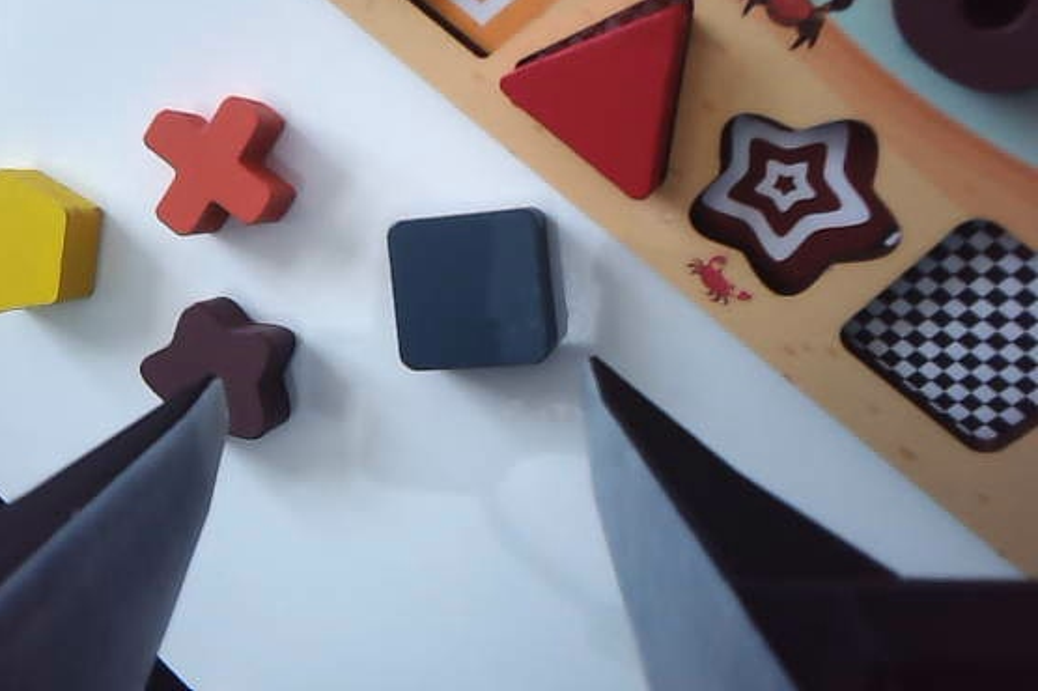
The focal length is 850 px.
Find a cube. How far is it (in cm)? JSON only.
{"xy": [476, 288], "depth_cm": 17.1}
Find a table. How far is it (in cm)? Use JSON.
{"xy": [12, 2], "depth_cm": 20.4}
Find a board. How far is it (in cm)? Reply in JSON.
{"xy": [742, 335], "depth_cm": 17.0}
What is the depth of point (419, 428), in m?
0.188
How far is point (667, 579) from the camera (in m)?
0.086
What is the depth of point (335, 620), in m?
0.198
